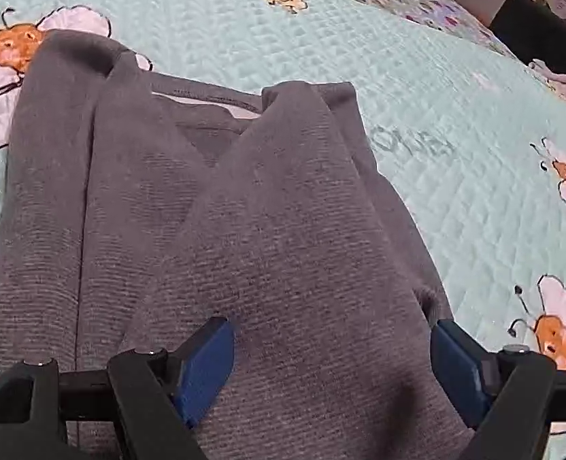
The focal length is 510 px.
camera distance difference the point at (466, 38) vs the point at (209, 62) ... 482 mm
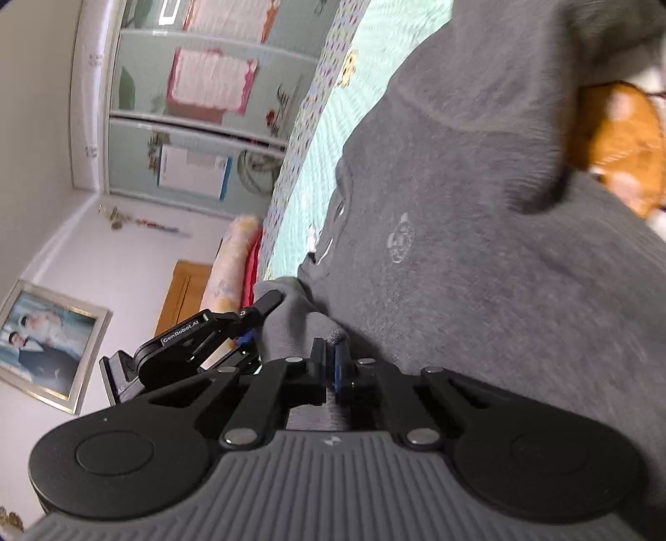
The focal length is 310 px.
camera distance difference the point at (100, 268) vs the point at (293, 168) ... 856 mm
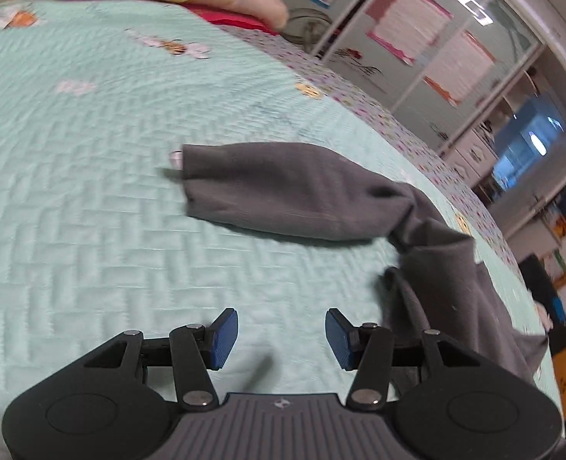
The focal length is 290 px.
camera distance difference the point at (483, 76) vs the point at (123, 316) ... 1492 mm
